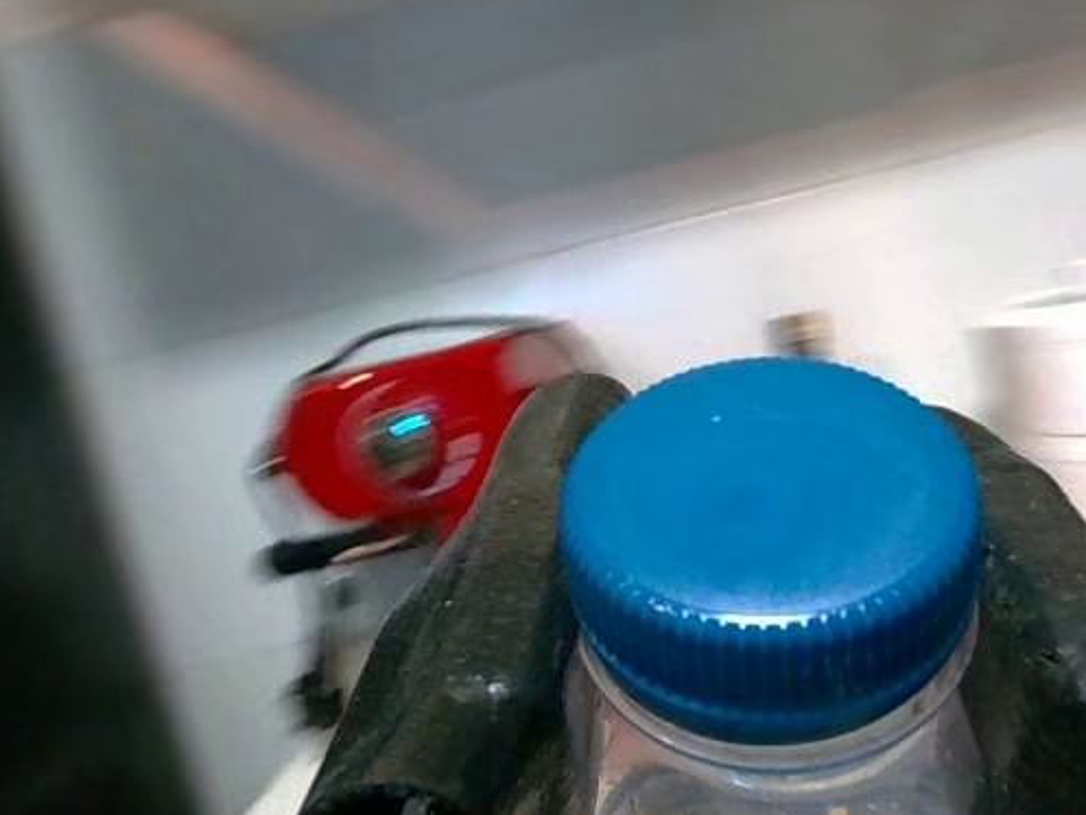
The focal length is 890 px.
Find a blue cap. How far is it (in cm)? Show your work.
Location: (770, 527)
Edges: (564, 550), (977, 550)
Apparent size = 977 - 564 = 413 px
Real size: about 2.9 cm
Depth = focal length * real size / apparent size = 890 * 2.9 / 413 = 6.2 cm
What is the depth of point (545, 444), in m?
0.077
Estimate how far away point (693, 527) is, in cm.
6.1
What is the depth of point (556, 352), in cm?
65.3
